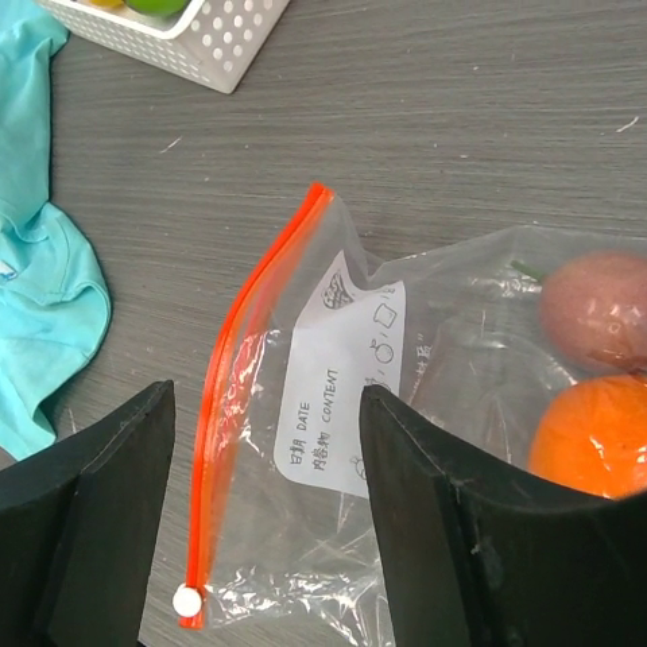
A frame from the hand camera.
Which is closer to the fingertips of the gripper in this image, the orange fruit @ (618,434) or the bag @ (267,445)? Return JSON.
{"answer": "bag"}
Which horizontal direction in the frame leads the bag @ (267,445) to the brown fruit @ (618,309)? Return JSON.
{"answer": "right"}
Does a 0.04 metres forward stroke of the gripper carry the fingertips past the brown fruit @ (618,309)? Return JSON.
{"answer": false}
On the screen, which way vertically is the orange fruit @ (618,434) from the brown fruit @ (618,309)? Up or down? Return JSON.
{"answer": "down"}
